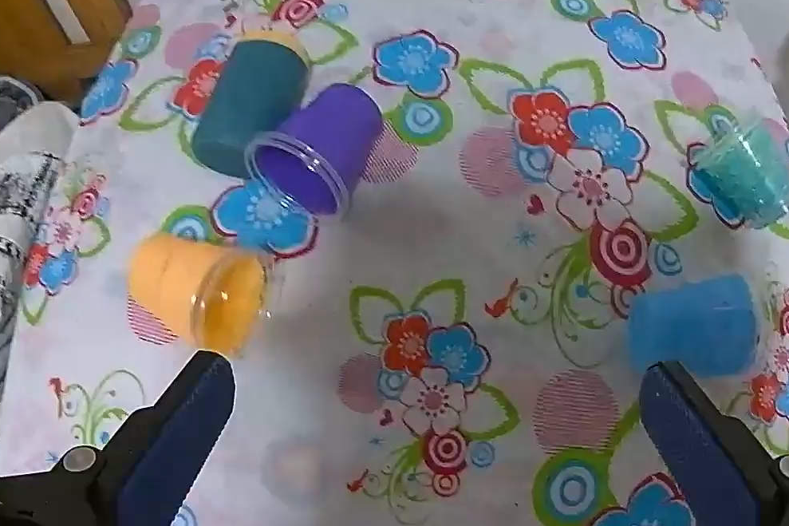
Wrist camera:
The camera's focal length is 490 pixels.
Which side border of the image, right or left, has more space between it and the orange cup seen at [209, 294]? Answer: right
If I tell someone standing where the camera is to look right of the purple cup seen at [315, 157] to find the blue cup seen at [700, 326], is that correct advice? Answer: yes
If this photo were rotated 90 degrees clockwise, would the blue cup seen at [700, 326] end up above or below the purple cup seen at [315, 157]? Answer: below
